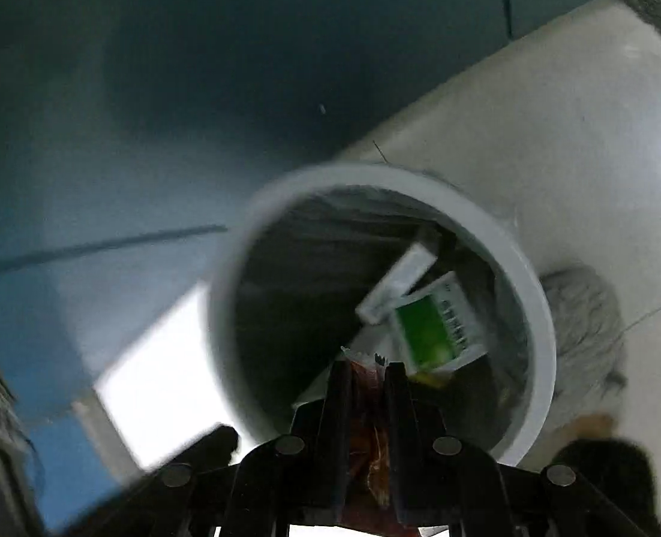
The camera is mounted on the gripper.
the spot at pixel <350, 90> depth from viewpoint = 0.28 m
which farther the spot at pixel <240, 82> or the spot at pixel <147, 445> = The spot at pixel <147, 445>
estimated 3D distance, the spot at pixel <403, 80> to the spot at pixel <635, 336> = 0.38 m
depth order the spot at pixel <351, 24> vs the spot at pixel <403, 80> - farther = The spot at pixel <403, 80>
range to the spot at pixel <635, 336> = 0.32 m
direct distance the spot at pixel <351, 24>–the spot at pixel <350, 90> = 0.09 m
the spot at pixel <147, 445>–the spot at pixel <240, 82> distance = 0.99 m
